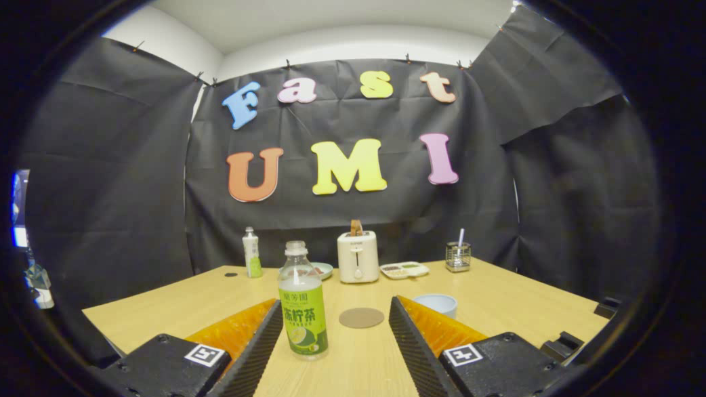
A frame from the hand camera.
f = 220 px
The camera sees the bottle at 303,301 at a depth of 246 mm.
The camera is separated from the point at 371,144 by 1049 mm.
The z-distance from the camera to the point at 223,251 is 965 mm.
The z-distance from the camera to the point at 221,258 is 960 mm.
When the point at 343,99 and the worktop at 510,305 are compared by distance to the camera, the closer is the worktop at 510,305.
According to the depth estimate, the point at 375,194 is 997 mm from the camera.
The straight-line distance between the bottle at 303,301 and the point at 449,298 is 212 mm.
